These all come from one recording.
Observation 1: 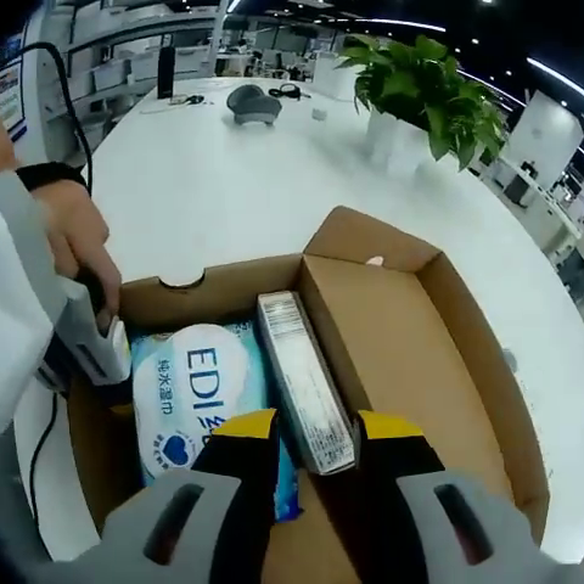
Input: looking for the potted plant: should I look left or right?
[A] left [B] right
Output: [B]
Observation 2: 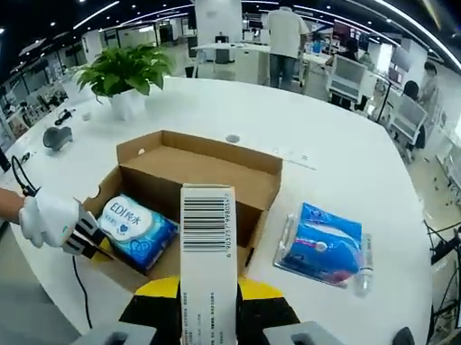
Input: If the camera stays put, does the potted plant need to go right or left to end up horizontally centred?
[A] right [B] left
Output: [A]
